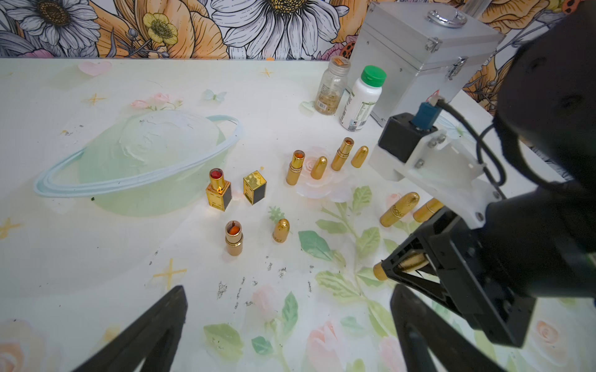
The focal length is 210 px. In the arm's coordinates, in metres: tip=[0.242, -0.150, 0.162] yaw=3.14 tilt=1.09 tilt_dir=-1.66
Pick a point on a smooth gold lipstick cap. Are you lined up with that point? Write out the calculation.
Smooth gold lipstick cap: pixel (319, 167)
Where the gripper would land if lowered vertically: (267, 321)
Offset right in the picture ≈ 0.069 m
Offset up in the picture ≈ 0.191 m
Picture right, in the arm's axes = (cos(yaw), sin(yaw)) = (cos(3.14), sin(3.14)) = (-1.000, 0.002)
Picture up, in the arm's axes = (-sin(yaw), cos(yaw)) = (-0.002, -1.000)
Move = offset right × picture right + offset up × picture up = 0.069 × (-1.000, 0.002) + 0.191 × (-0.002, -1.000) = (-0.069, -0.191) m
Goal = tip + move = (0.242, -0.150) + (-0.069, -0.191) = (0.173, -0.341) m
Distance to move = √((-0.069)² + (-0.191)²) = 0.203 m
Lined up (within 0.02 m)? 0.203 ≥ 0.02, so no
